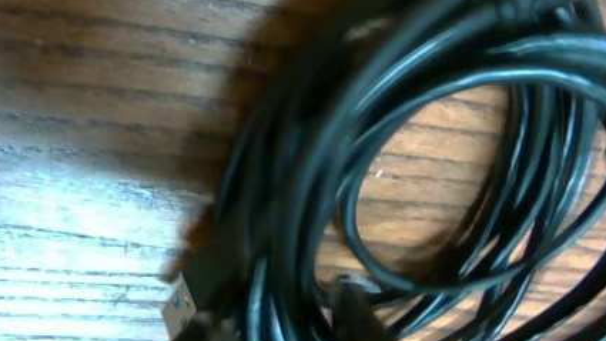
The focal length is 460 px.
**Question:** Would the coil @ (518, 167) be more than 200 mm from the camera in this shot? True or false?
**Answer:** false

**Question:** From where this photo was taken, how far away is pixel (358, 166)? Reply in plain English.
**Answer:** From the look of it, pixel (358, 166) is 102 mm from the camera.

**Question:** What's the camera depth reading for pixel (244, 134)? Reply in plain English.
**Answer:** The distance from the camera to pixel (244, 134) is 100 mm.

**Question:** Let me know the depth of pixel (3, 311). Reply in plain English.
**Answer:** The camera depth at pixel (3, 311) is 104 mm.

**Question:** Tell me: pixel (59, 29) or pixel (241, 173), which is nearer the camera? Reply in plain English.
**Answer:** Comparing pixel (59, 29) with pixel (241, 173), the nearer to the camera is pixel (59, 29).

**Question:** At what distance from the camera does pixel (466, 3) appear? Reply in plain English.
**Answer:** In this image, the depth of pixel (466, 3) is roughly 89 mm.

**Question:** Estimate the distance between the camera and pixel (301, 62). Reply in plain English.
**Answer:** Pixel (301, 62) lies at roughly 94 mm from the camera.

